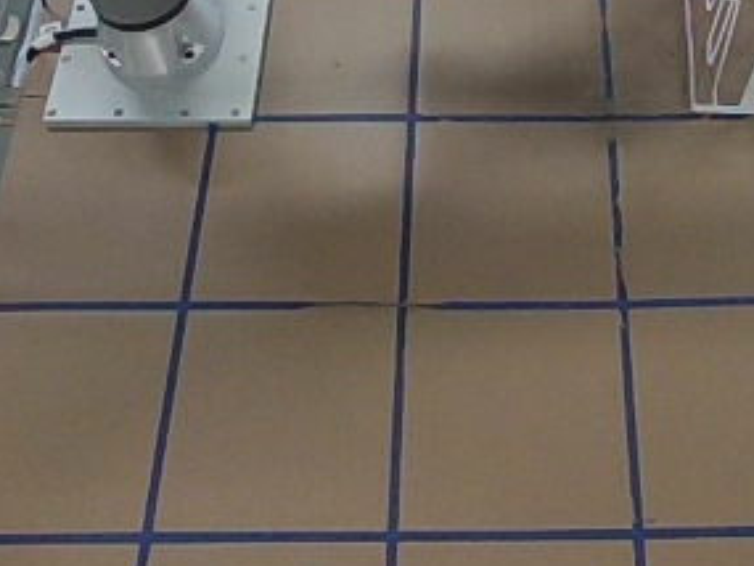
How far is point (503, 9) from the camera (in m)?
1.261
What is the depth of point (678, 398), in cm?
100.8
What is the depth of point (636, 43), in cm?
123.0
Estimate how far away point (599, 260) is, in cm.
108.5
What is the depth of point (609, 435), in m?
0.990
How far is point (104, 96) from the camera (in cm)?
118.0
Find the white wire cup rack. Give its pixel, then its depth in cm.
(739, 56), 120.2 cm
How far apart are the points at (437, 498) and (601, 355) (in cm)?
22.2
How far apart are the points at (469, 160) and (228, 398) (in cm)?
37.5
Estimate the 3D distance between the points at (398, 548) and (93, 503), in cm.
30.5
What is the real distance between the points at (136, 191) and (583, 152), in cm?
52.3
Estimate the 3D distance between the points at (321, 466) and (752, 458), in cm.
43.2
